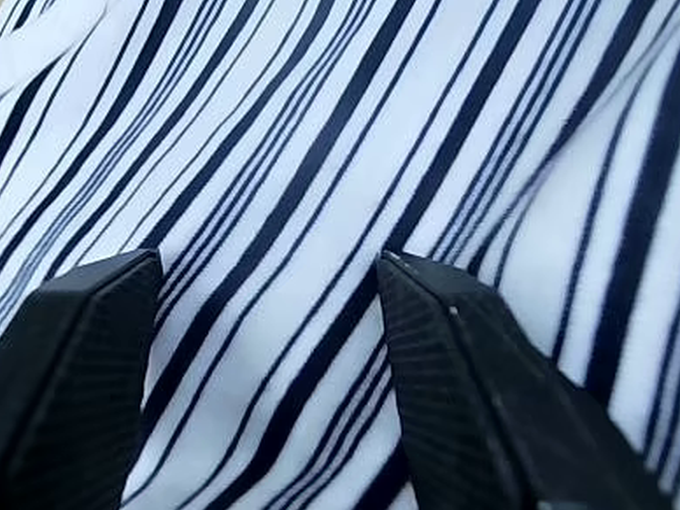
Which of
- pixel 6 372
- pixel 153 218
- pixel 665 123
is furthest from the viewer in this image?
pixel 153 218

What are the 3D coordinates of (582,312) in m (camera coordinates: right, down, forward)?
(0.036, 0.009, 0.084)

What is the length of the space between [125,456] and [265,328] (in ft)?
0.11

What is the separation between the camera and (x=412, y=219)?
101 mm

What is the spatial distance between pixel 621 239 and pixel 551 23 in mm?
46

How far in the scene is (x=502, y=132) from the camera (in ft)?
0.33

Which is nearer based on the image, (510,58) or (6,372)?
(6,372)

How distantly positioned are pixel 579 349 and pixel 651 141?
34 mm

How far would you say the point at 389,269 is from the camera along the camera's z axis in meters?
0.09

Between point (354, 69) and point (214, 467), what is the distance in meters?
0.08

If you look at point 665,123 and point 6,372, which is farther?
point 665,123

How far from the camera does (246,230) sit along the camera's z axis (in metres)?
0.11

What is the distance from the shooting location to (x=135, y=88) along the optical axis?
5.15 inches

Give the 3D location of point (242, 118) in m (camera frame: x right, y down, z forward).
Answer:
(-0.022, -0.031, 0.118)

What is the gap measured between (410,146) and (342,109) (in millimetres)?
17

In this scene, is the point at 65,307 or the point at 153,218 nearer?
the point at 65,307

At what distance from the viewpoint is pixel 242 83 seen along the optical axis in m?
0.12

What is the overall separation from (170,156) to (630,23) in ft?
0.31

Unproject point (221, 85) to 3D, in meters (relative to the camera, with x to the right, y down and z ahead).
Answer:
(-0.028, -0.041, 0.124)

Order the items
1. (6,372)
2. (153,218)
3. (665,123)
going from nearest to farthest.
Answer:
1. (6,372)
2. (665,123)
3. (153,218)

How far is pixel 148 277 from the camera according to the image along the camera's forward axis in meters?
0.09

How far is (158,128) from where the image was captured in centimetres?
12.5

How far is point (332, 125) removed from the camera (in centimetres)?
11.0
